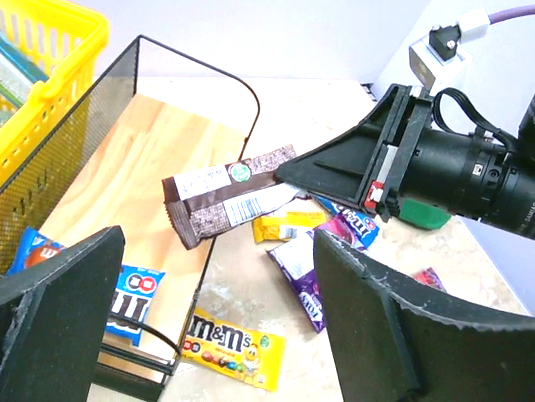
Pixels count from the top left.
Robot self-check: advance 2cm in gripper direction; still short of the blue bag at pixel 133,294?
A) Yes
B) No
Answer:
A) Yes
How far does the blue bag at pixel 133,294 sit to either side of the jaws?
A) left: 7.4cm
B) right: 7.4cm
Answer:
A) left: 7.4cm
